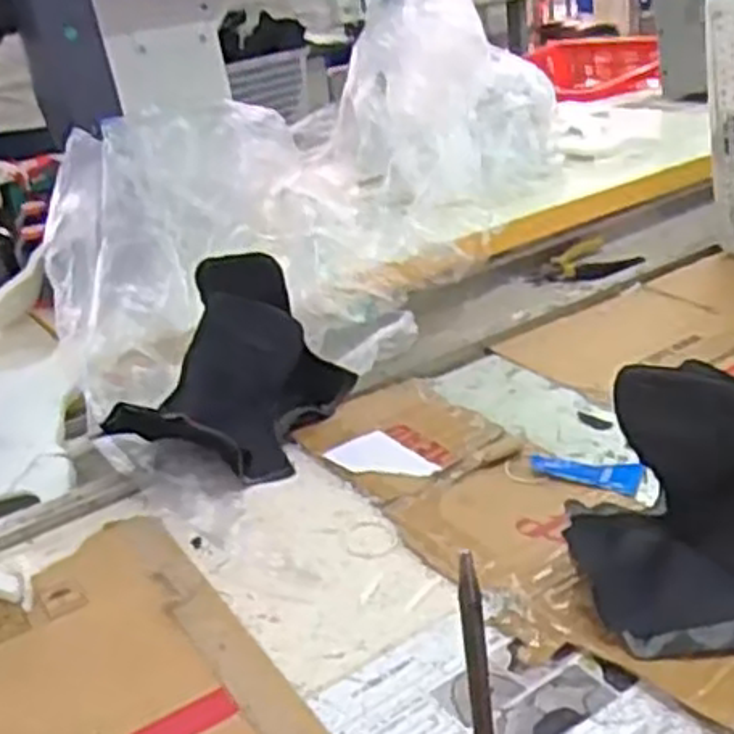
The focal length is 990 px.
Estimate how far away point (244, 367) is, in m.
0.85
